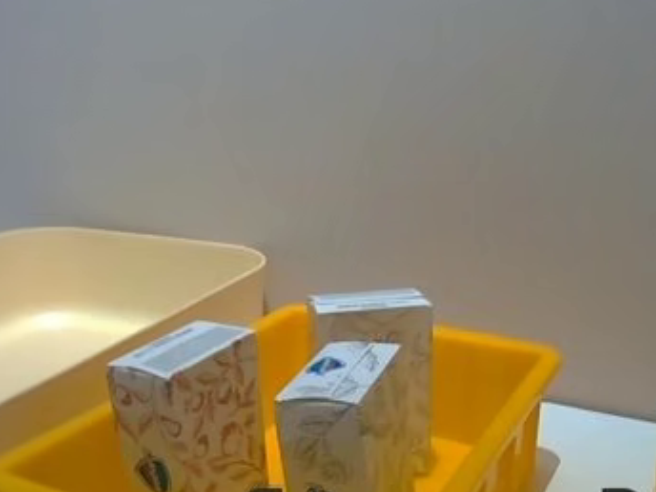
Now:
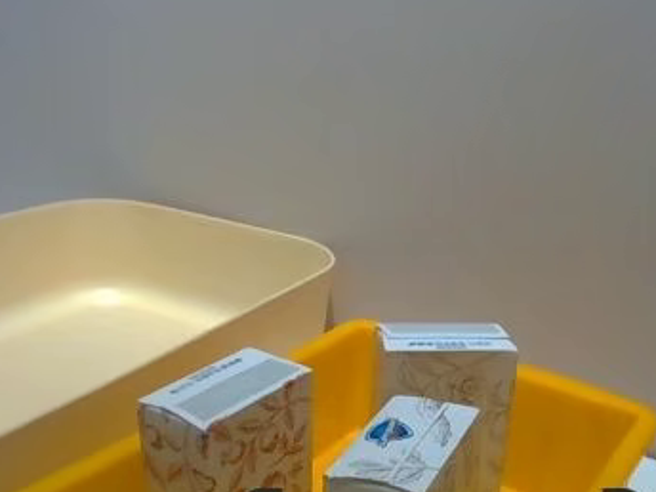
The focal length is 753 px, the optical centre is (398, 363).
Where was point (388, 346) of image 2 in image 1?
[319, 310]
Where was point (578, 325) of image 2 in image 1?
[489, 294]
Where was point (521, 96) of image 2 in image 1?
[417, 96]
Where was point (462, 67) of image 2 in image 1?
[363, 76]
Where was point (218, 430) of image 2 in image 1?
[179, 379]
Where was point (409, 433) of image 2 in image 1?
[342, 365]
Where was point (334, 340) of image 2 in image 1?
[272, 321]
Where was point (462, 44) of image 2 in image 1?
[361, 56]
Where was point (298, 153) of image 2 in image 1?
[223, 167]
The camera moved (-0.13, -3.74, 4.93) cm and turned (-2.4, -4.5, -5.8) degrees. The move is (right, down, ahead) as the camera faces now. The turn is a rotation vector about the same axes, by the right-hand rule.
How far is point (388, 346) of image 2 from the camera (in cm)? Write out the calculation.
Match in image 1: (319, 310)
Lens distortion: small
Without the rotation = (319, 310) rotated by (2.4, 4.5, 5.8) degrees = (385, 274)
Parallax in y = 274 - 346 = -72 px
Pixels from centre = 274 - 363 = -89 px
Depth = (focal length · move down - pixels from centre · move ahead) / parallax = (753 · (-3.74) - (-89) · 4.93) / (-72) = (-2816.22 - (-438.77)) / (-72) = -2377.45 / (-72) = 33.0 cm
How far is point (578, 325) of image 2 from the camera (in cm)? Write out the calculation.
Match in image 1: (489, 294)
Lens distortion: small
Without the rotation = (489, 294) rotated by (2.4, 4.5, 5.8) degrees = (558, 274)
Parallax in y = 274 - 325 = -51 px
Pixels from centre = 274 - 363 = -89 px
Depth = (focal length · move down - pixels from centre · move ahead) / parallax = (753 · (-3.74) - (-89) · 4.93) / (-51) = (-2816.22 - (-438.77)) / (-51) = -2377.45 / (-51) = 46.6 cm
